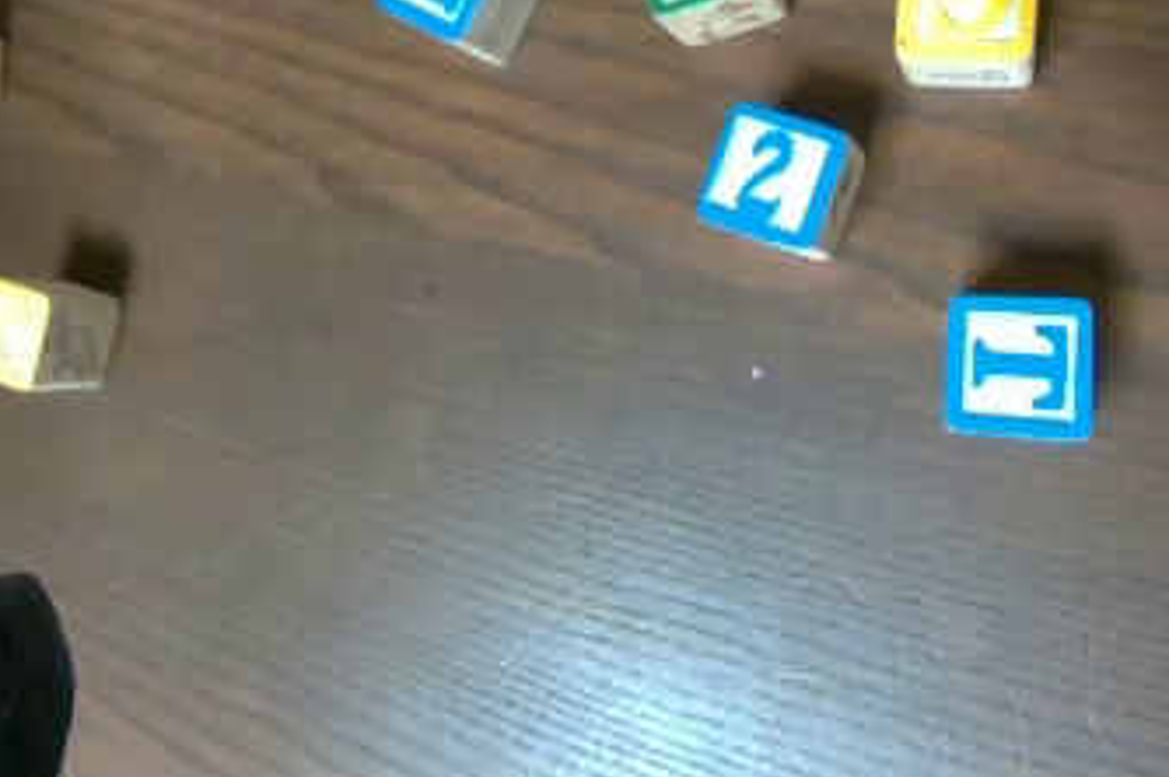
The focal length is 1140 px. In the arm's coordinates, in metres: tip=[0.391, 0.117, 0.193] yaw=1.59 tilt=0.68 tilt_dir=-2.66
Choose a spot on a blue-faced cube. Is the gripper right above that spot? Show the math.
Blue-faced cube: pixel (1023, 365)
Where the gripper would land: (884, 491)
Offset right in the picture ~ 0.035 m
Offset up in the picture ~ 0.029 m
Picture right, in the arm's axes = (cos(yaw), sin(yaw)) = (cos(1.59), sin(1.59)) = (-0.019, 1.000)
Picture up, in the arm's axes = (-sin(yaw), cos(yaw)) = (-1.000, -0.019)
Move = offset right * picture right + offset up * picture up = 0.035 * (-0.019, 1.000) + 0.029 * (-1.000, -0.019) = (-0.030, 0.034) m
New position = tip + move = (0.391, 0.117) + (-0.030, 0.034) = (0.361, 0.151) m
Distance to move = sqrt((-0.030)**2 + 0.034**2) = 0.045 m
Lined up (within 0.02 m)? 0.045 >= 0.02, so no
